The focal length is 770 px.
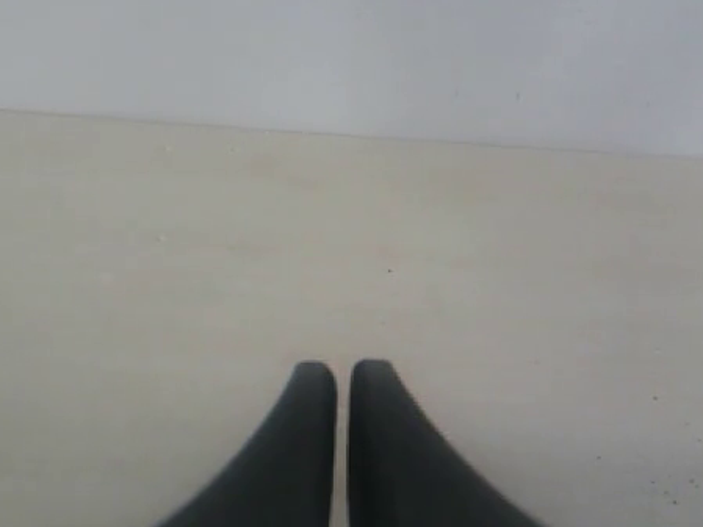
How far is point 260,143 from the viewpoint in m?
0.666

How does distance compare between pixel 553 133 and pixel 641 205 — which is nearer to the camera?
pixel 641 205

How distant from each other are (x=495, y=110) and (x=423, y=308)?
26.8 cm

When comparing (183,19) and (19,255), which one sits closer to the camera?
(19,255)

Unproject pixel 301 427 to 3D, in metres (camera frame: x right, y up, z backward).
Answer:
(-0.006, -0.020, -0.092)

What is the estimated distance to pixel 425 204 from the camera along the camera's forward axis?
58.6cm

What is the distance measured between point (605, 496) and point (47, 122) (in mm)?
548

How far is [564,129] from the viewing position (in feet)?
2.224

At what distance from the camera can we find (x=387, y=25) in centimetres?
63.1

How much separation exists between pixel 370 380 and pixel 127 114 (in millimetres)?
630

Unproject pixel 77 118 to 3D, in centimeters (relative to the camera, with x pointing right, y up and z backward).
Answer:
(-24.4, 13.0, -68.6)

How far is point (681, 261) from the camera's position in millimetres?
536

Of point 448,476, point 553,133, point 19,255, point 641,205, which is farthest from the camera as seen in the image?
point 553,133

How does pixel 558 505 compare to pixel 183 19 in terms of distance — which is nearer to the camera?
pixel 558 505

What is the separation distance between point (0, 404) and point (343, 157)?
1.154ft

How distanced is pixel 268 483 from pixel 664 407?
37.8cm

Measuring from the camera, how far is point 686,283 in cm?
51.3

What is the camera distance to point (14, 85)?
0.675 m

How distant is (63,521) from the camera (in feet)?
1.086

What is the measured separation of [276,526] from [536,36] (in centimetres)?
61.9

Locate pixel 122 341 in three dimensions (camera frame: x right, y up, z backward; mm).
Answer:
(-127, -44, -431)

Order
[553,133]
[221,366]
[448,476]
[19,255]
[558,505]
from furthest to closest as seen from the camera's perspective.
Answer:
[553,133], [19,255], [221,366], [558,505], [448,476]

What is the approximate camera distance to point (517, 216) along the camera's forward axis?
1.894 ft
